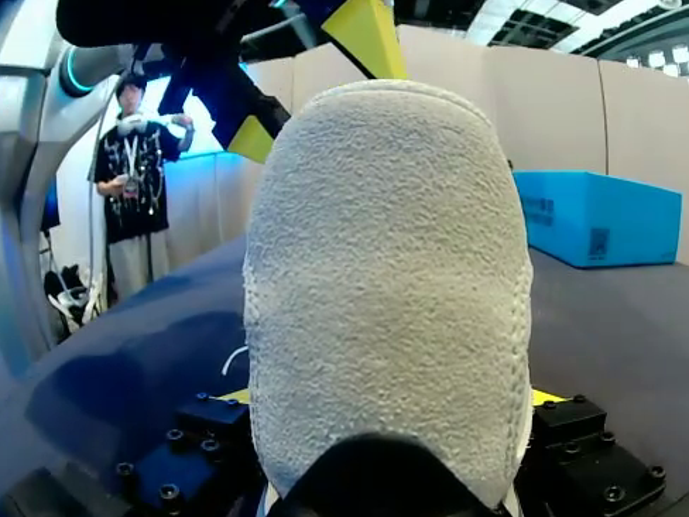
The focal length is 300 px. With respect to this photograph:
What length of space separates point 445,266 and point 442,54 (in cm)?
192.0

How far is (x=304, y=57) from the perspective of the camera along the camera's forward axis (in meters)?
1.726

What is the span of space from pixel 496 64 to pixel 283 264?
2.130m

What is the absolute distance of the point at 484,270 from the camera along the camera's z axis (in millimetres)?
58

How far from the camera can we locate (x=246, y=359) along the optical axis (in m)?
0.196

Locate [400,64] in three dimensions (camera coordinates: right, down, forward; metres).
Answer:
(0.016, -0.064, 0.082)

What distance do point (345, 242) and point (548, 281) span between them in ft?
1.105

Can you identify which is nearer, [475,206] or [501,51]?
[475,206]

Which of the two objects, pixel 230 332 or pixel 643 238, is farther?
pixel 643 238

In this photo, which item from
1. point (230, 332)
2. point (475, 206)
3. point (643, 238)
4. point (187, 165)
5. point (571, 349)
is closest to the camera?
point (475, 206)

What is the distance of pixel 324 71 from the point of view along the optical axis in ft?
5.492

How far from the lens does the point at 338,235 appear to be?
6.2cm

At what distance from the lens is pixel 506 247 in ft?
0.196

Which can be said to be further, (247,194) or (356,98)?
(247,194)

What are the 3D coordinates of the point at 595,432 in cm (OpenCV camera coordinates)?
(6.9, 5.0, 5.0)

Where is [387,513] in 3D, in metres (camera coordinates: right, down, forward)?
(0.006, 0.047, 0.040)

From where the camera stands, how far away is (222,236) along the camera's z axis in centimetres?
199.7

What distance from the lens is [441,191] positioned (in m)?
0.060

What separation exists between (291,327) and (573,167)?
2.062 metres

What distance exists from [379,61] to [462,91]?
6.037ft

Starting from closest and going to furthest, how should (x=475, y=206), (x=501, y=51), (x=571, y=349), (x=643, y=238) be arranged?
(x=475, y=206), (x=571, y=349), (x=643, y=238), (x=501, y=51)

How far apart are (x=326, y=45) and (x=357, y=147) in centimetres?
210.1

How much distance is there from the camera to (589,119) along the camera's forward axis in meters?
1.269
